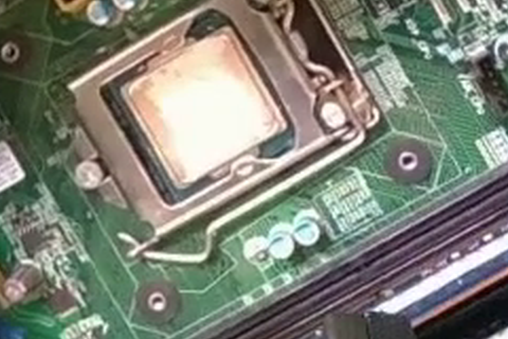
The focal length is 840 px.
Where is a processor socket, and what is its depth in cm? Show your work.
Location: (202, 121)
Endpoints: (100, 194), (338, 40)
Size in pixels = sqrt((338 - 100)^2 + (194 - 40)^2) = 283 px
True size: about 7.3 cm
Depth = focal length * true size / size in pixels = 840 * 7.3 / 283 = 21.7 cm
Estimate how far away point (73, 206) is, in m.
0.219
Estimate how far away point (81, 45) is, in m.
0.215
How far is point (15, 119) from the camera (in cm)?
21.8
